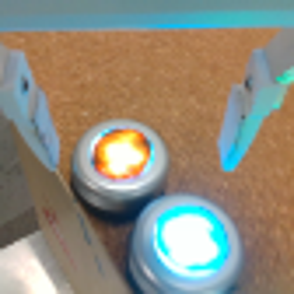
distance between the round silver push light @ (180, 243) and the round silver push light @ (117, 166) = 6 centimetres
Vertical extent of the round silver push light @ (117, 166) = 5 centimetres
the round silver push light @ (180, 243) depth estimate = 21 centimetres
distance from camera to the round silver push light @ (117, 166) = 24 centimetres
